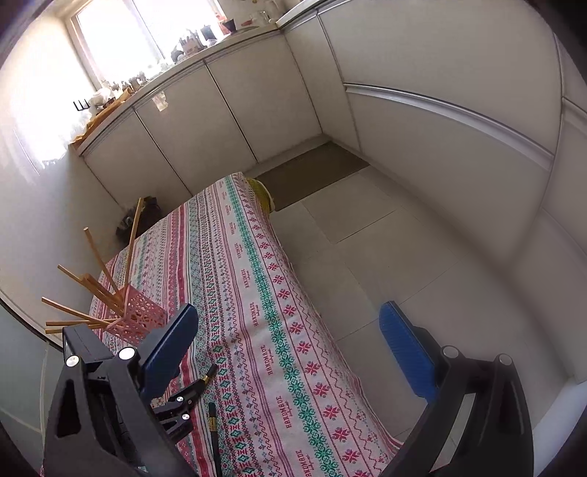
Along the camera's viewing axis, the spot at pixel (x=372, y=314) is 0.55 metres out.
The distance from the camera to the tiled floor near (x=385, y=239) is 0.68 metres.
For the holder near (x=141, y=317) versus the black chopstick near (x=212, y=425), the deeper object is the holder.
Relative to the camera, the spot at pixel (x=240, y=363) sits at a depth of 0.26 metres.
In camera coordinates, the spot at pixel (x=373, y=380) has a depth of 0.44 metres.
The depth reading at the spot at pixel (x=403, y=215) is 0.71 metres.
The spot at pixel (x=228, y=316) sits 0.32 metres from the camera.
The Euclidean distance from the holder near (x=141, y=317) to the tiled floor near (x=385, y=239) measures 0.69 metres.
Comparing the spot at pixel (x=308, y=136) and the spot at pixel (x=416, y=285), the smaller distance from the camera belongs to the spot at pixel (x=416, y=285).
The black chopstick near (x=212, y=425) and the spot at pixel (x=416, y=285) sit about 0.57 metres from each other.
